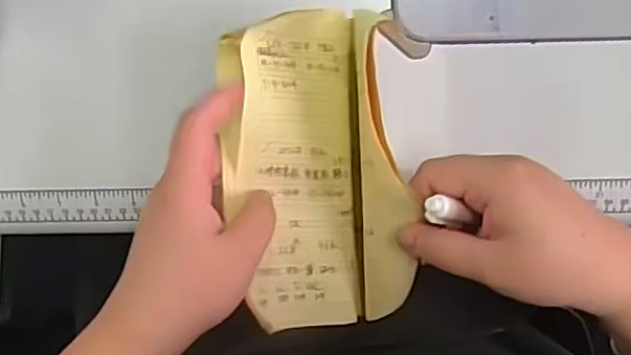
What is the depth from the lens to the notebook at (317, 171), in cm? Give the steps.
Opposite edges: (285, 11), (345, 325)
Physical span parallel to the image plane ≈ 18.5 cm
Apparent span = √((345 − 285)² + (325 − 11)²) = 320 px
Focal length ≈ 620 px
Distance from the camera = focal length × physical span ÷ apparent span = 620 × 18.5 ÷ 320 = 35.8 cm
